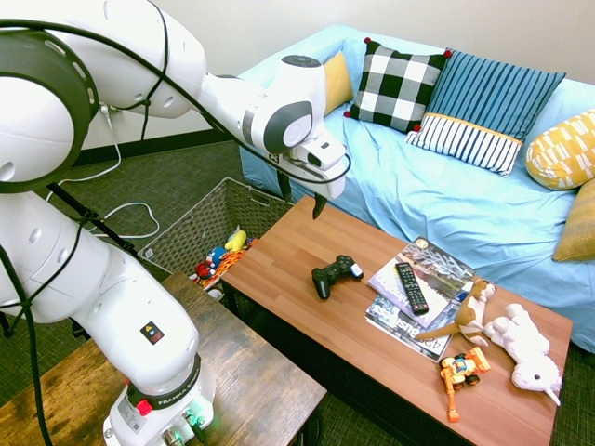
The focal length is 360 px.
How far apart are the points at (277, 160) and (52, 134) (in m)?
0.55
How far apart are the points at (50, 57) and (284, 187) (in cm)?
60.6
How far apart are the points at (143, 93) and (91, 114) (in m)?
0.09
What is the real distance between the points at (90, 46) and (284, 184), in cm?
54.8
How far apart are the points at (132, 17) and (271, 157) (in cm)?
48.2
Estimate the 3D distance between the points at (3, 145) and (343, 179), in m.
0.56
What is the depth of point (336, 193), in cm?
72.0
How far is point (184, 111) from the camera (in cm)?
40.6
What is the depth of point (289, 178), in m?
0.83
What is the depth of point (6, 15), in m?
0.28
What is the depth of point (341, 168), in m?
0.70
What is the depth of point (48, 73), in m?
0.24
